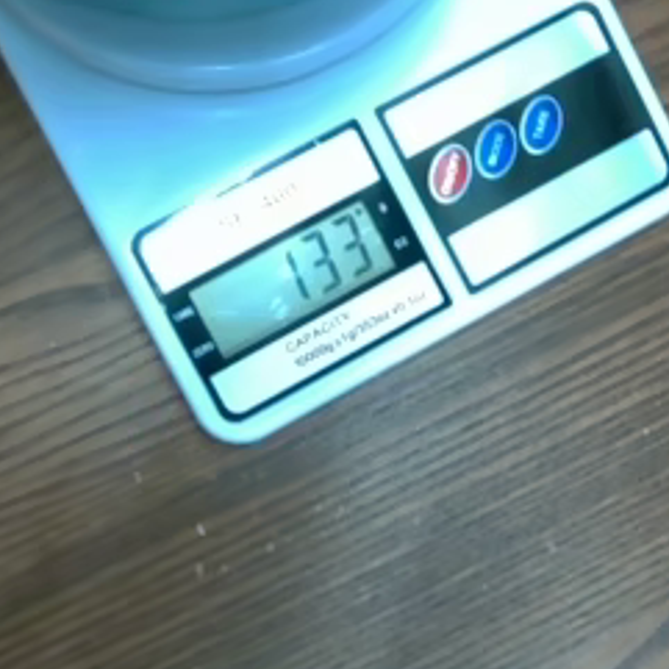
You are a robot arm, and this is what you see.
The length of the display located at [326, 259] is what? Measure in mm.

51 mm.

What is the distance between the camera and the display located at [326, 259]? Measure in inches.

9.3 in.

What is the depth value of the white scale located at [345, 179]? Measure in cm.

23.7 cm.

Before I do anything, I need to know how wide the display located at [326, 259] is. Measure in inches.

0.8 in.

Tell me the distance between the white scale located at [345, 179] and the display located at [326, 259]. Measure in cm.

2.2 cm.

